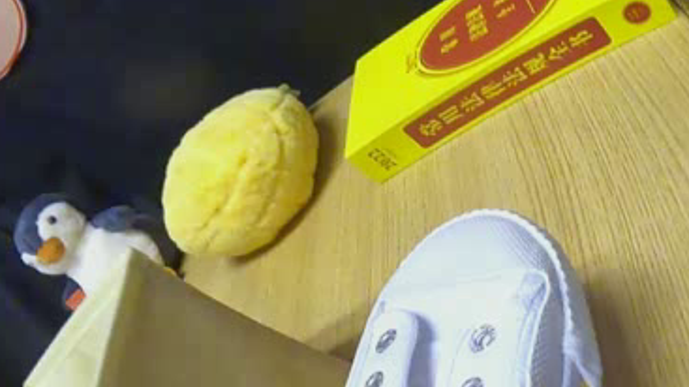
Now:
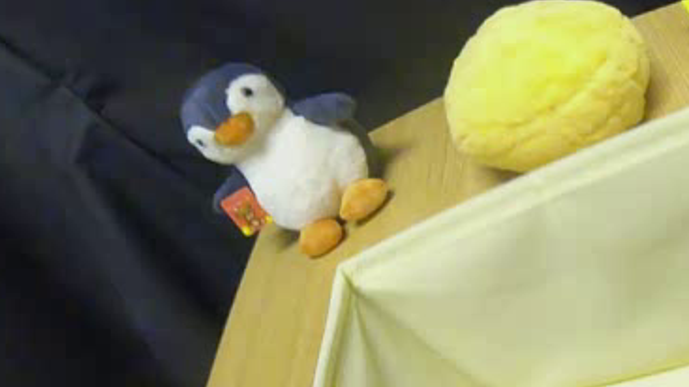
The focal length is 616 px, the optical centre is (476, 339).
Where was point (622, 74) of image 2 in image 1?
[262, 168]
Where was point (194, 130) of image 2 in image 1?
[24, 255]
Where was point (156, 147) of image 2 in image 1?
hidden
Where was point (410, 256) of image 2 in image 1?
[44, 379]
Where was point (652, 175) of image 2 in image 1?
[100, 325]
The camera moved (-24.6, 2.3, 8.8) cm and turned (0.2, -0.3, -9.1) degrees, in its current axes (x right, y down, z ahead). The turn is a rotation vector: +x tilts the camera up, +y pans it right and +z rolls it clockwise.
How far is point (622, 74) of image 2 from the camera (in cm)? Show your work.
In image 1: (262, 168)
Lens distortion: too large to triangulate
Depth ≈ 37.9 cm
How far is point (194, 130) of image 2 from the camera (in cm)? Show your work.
In image 1: (24, 255)
Lens distortion: too large to triangulate
Depth ≈ 48.7 cm
